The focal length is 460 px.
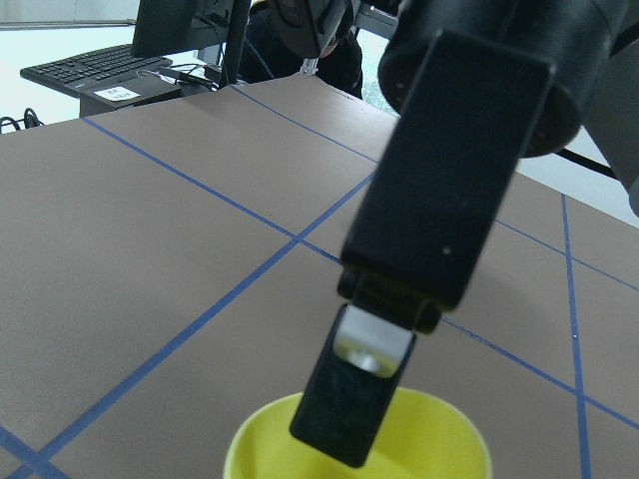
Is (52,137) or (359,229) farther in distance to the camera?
(52,137)

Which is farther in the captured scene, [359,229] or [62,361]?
[62,361]

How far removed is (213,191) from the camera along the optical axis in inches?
26.38

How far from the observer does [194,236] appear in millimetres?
569

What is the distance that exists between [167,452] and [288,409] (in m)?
0.237

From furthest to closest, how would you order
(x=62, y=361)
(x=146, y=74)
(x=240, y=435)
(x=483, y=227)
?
(x=146, y=74) → (x=62, y=361) → (x=240, y=435) → (x=483, y=227)

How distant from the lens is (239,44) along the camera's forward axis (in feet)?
3.625

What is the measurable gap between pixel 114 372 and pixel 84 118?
1.606 feet

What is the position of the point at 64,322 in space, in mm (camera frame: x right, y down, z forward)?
(-225, 72, 408)

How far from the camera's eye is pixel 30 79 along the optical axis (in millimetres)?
971

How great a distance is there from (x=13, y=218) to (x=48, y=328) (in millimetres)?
167

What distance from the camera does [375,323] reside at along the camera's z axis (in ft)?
0.369

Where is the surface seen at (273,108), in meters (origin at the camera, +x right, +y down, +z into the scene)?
(-0.103, -0.297, 1.032)

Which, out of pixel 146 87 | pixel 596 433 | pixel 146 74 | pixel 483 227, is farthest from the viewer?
pixel 146 74

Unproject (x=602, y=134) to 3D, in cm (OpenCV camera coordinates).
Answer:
(14.4, -5.5, 23.6)

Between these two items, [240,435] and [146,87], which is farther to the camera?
[146,87]

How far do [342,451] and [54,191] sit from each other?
1.814 ft

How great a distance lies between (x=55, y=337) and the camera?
393 mm

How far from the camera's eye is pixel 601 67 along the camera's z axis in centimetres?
14.5

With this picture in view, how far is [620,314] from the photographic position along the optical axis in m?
0.761

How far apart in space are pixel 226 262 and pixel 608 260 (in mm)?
794

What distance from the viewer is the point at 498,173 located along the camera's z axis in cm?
9.7

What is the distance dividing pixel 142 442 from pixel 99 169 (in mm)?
404
